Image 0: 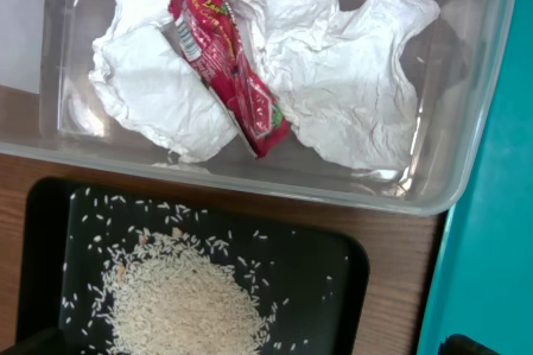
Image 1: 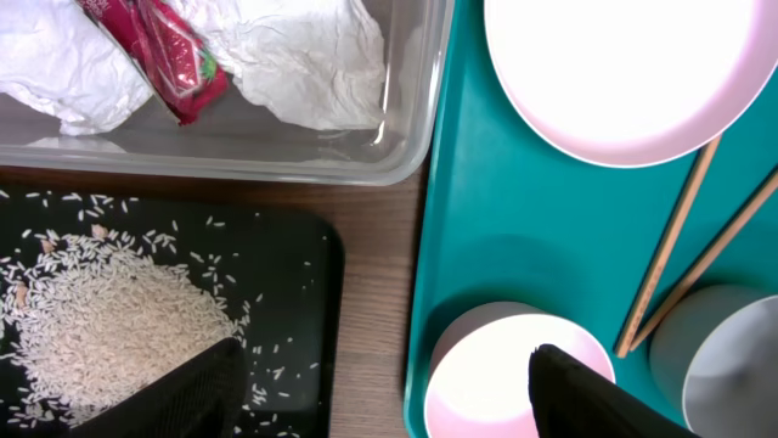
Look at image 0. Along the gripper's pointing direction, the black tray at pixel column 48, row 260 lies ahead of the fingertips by 21 cm.
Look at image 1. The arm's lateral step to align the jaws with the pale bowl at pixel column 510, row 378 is 9 cm right.
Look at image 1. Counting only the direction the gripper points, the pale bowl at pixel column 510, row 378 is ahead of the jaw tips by 14 cm.
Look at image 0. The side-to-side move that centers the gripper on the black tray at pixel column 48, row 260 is 18 cm left.
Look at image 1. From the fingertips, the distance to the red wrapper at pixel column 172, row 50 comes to 19 cm.
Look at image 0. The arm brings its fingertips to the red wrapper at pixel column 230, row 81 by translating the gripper 2 cm left, 4 cm up and 21 cm forward.
